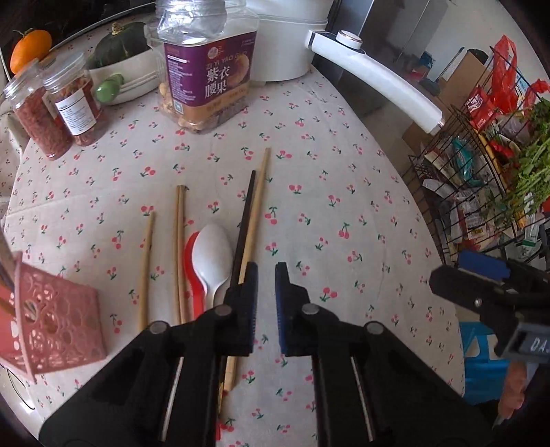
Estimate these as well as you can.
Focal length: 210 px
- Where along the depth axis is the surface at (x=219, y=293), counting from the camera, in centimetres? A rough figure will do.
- 16cm.
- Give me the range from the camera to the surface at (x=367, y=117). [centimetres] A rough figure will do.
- 81cm.
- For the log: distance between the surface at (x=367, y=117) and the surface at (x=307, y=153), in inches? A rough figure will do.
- 32in.
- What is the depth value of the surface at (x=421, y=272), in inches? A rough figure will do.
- 8in.
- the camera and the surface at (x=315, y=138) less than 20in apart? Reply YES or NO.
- YES.
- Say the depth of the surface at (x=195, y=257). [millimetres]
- 154mm.
